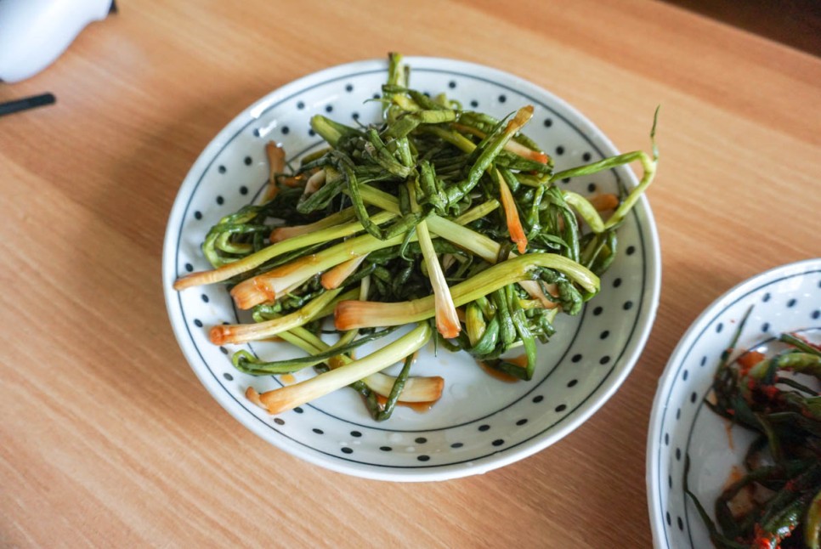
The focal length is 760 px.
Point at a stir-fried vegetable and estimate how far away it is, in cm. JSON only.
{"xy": [412, 248], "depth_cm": 28.4}
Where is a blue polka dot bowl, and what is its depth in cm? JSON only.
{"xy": [468, 391], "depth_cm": 29.0}
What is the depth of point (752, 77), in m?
0.374
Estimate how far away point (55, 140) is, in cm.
35.5
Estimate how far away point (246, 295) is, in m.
0.278
